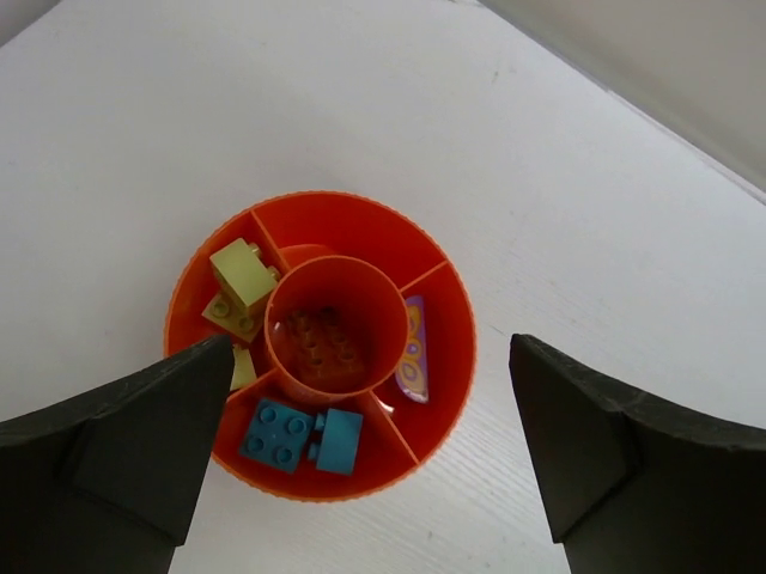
Operator: By how much should the gripper move forward to bring its tips level with the round orange plastic bowl near 346,227?
Robot: 11.9 centimetres
Operator: Am I to the right of the round orange plastic bowl near 346,227, meaning I should slide left? True or false?
Robot: true
